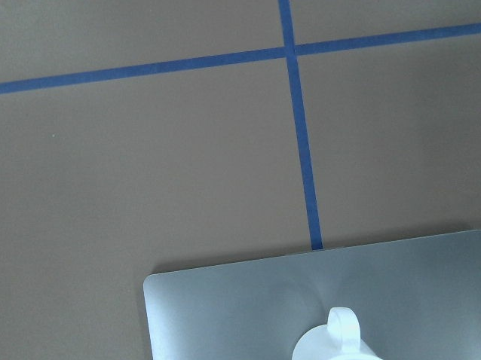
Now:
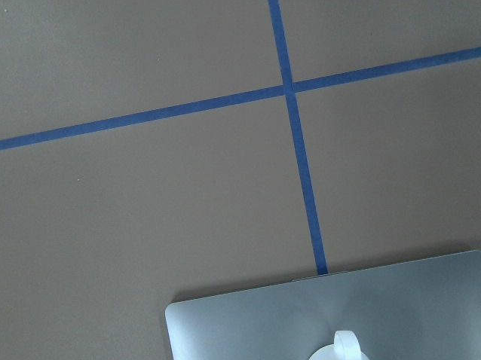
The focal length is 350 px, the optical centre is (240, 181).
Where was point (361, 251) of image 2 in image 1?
[358, 226]
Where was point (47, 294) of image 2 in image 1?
[10, 262]
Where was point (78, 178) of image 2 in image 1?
[54, 134]
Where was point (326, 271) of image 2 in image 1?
[320, 246]
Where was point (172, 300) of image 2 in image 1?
[151, 272]
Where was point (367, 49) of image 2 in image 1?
[373, 15]
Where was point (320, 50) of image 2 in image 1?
[325, 13]
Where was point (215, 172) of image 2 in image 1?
[207, 135]
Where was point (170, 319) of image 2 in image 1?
[148, 292]
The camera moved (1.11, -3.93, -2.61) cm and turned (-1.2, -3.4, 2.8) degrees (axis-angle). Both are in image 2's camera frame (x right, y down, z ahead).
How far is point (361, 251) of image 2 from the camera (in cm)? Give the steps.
Match in image 1: (358, 226)
Lens distortion: small
Corrected for the turn = (358, 226) rotated by (1.2, 3.4, -2.8) degrees = (383, 213)
Disparity in y = 213 - 251 = -38 px
Pixels from centre = 213 - 181 = 32 px
Depth = (focal length * move down - pixels from centre * move ahead) / disparity = (350 * (-3.93) - 32 * (-2.61)) / (-38) = (-1375.5 - (-83.52)) / (-38) = -1291.98 / (-38) = 34.0 cm
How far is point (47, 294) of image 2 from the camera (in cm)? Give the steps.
Match in image 1: (10, 262)
Lens distortion: small
Corrected for the turn = (10, 262) rotated by (1.2, 3.4, -2.8) degrees = (43, 262)
Disparity in y = 262 - 294 = -32 px
Pixels from centre = 262 - 181 = 81 px
Depth = (focal length * move down - pixels from centre * move ahead) / disparity = (350 * (-3.93) - 81 * (-2.61)) / (-32) = (-1375.5 - (-211.41)) / (-32) = -1164.09 / (-32) = 36.4 cm
